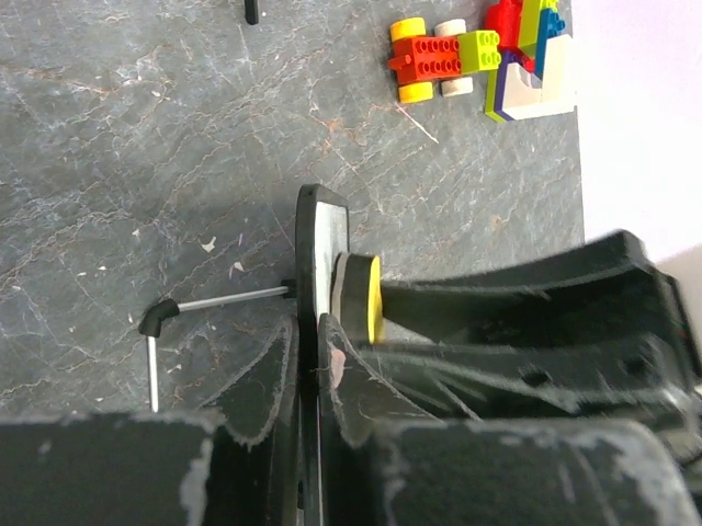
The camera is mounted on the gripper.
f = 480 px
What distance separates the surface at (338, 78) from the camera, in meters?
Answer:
0.353 meters.
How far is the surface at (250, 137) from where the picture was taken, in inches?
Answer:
11.9 inches.
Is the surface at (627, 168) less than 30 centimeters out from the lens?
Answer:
No.
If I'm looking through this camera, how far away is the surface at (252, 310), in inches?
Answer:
12.3 inches.
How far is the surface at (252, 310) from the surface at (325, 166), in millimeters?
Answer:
119 millimeters.
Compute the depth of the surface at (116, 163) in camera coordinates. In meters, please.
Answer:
0.243 meters.
